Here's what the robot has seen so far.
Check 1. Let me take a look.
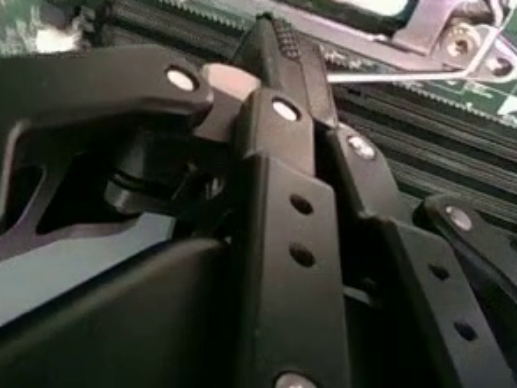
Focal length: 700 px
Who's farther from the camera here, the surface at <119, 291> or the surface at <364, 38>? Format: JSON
{"value": "surface at <364, 38>"}
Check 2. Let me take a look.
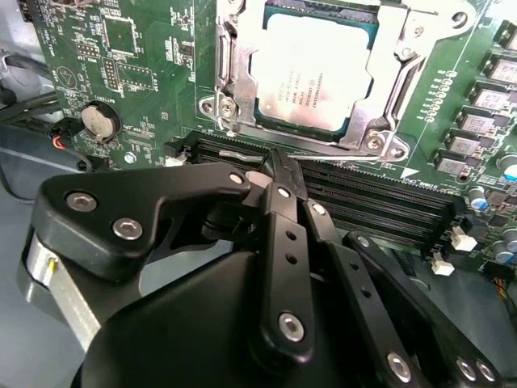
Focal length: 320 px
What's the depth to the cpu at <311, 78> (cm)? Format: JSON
{"value_cm": 13.1}
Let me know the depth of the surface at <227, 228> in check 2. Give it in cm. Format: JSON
{"value_cm": 11.5}
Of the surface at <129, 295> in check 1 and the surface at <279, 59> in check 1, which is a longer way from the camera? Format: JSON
{"value": "surface at <279, 59> in check 1"}
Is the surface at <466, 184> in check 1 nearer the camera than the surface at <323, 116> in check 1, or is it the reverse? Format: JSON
{"value": "surface at <323, 116> in check 1"}
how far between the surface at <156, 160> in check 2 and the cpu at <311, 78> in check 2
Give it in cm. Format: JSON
{"value_cm": 10.7}
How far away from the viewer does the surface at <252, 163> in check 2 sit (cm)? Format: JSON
{"value_cm": 17.0}
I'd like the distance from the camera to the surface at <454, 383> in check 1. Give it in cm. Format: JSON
{"value_cm": 8.0}
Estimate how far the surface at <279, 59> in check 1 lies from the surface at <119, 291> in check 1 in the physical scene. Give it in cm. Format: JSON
{"value_cm": 7.9}
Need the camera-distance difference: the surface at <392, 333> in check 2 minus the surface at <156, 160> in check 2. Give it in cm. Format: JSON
{"value_cm": -11.4}
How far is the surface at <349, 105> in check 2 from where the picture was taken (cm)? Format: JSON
{"value_cm": 13.4}
